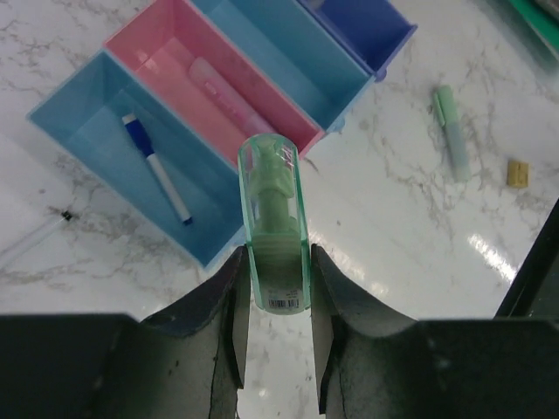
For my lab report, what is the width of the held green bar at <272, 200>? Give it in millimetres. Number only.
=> 24
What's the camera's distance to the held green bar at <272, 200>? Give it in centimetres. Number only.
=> 12.9
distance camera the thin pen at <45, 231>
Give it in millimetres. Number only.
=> 292
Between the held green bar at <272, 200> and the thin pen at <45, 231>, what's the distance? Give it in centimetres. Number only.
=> 26.0
